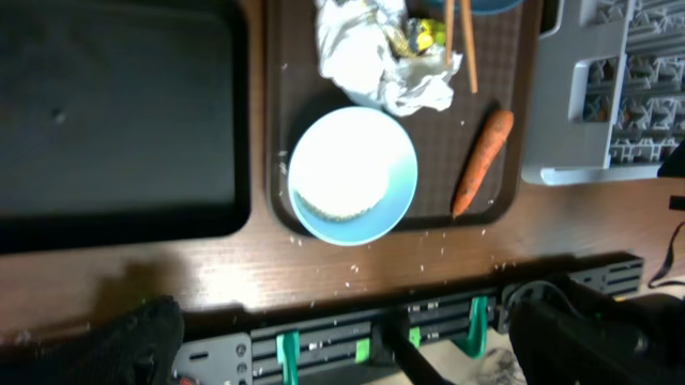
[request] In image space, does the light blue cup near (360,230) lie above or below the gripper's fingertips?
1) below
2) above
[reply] 2) above
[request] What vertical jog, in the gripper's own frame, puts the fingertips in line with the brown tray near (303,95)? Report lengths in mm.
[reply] 13 millimeters up
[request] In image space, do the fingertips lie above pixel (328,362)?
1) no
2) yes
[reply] 2) yes
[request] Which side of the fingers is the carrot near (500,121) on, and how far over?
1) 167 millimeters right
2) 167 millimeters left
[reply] 1) 167 millimeters right
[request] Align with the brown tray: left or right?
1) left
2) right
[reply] 1) left
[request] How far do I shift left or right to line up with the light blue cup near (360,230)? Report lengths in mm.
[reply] 14 millimeters right
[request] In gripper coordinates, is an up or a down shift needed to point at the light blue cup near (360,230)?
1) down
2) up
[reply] 1) down
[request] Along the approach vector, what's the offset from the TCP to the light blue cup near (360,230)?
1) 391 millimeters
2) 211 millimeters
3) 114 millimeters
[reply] 2) 211 millimeters
